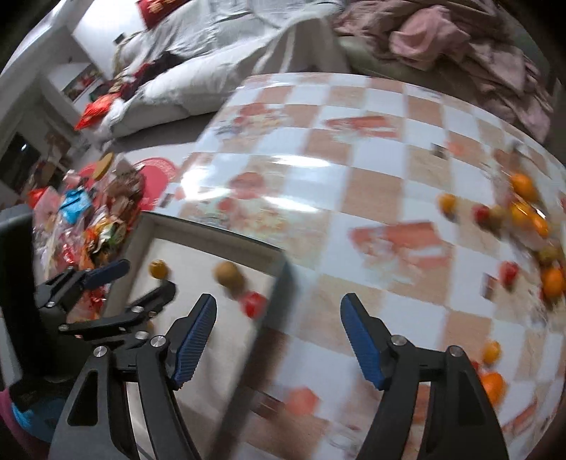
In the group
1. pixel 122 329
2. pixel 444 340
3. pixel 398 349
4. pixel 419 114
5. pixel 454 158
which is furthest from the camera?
pixel 419 114

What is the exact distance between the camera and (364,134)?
24.4 centimetres

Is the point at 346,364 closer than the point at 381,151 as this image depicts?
Yes

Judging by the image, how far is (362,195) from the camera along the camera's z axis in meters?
0.213

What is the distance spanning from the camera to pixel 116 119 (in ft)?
4.306

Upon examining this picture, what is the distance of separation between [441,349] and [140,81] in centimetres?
201.3

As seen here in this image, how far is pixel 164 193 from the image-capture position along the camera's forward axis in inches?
12.02

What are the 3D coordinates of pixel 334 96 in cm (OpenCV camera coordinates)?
(9.2, -23.9, 29.1)

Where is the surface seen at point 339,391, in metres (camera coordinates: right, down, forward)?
(0.052, 0.128, 0.149)

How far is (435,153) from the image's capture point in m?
0.206

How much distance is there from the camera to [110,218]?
553 millimetres

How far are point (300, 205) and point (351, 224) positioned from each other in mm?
58

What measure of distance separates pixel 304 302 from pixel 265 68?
0.950 m

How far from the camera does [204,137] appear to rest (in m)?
0.334

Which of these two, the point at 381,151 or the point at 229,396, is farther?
the point at 381,151

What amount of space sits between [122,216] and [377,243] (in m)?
0.697

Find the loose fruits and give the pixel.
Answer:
(523, 212)

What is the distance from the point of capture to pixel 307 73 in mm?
332
